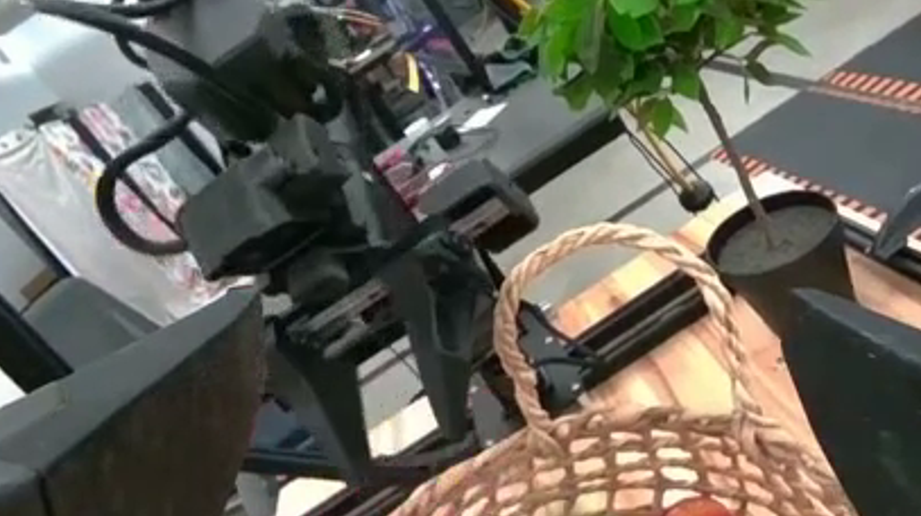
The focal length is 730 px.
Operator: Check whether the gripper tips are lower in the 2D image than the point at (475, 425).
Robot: no
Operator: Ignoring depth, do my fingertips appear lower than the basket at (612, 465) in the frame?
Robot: no
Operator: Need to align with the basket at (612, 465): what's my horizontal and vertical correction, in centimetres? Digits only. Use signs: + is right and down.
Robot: (+7.6, +25.2)
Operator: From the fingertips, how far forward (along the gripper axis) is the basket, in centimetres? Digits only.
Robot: 25.6
